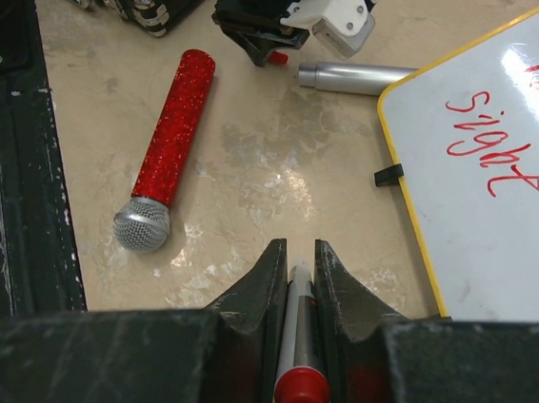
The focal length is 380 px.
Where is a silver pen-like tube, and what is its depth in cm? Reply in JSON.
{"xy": [348, 78], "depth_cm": 42.0}
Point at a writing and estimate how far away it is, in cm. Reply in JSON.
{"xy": [483, 143], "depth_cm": 34.2}
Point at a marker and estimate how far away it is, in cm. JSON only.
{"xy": [301, 387], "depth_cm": 7.5}
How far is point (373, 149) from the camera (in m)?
0.419
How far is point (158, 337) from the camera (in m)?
0.033
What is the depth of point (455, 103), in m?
0.364
